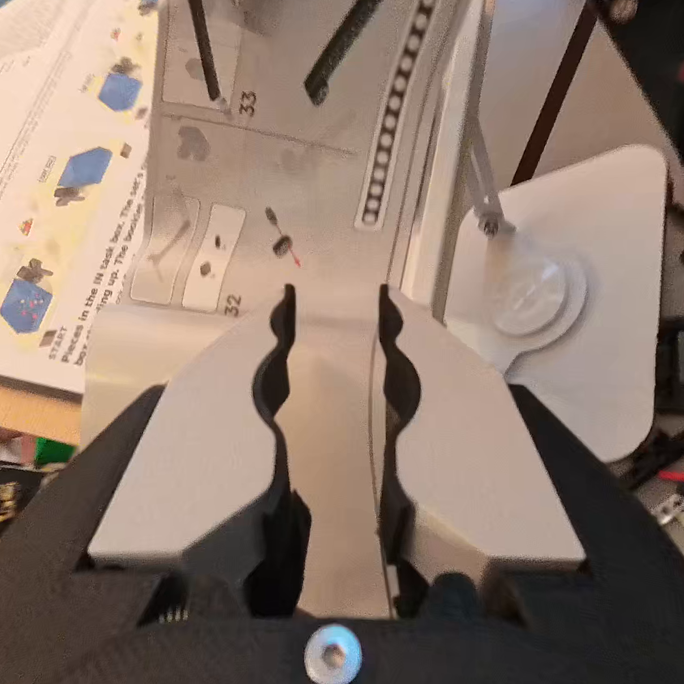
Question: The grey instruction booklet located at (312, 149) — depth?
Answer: 20.0 cm

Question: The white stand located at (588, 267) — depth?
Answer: 32.4 cm

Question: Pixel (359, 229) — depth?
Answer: 20.6 cm

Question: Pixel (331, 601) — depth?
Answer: 18.9 cm

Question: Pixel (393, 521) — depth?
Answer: 7.3 cm

